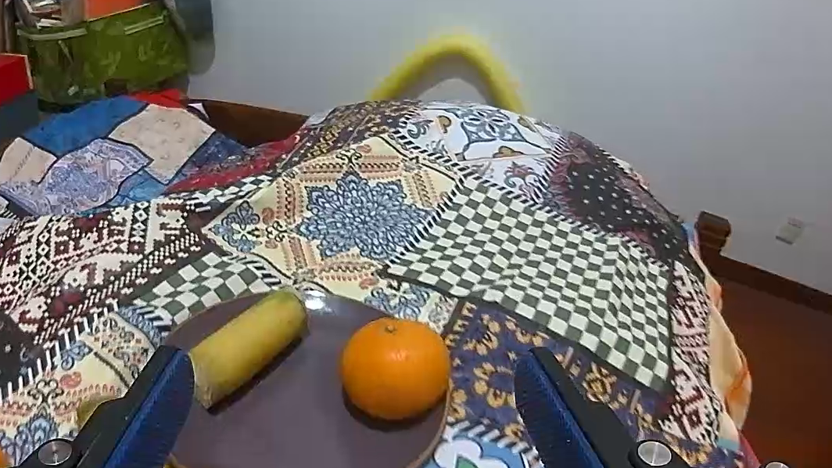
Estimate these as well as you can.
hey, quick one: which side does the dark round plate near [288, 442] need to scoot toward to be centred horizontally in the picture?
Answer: Right.
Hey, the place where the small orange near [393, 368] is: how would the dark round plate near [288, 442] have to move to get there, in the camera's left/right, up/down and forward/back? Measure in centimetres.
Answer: 6.2 cm right / 4.8 cm up / 0.1 cm back.
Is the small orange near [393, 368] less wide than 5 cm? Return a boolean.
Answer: False
